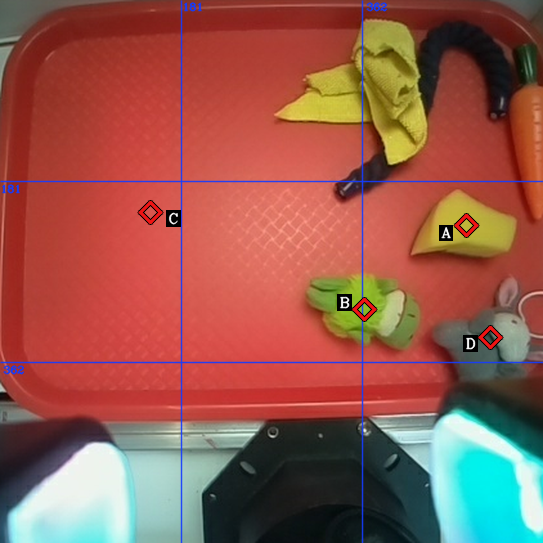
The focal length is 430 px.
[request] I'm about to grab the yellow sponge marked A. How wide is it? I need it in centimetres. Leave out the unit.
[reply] 4.2
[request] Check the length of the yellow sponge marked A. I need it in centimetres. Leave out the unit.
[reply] 6.4
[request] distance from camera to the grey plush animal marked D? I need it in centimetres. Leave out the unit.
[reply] 27.3
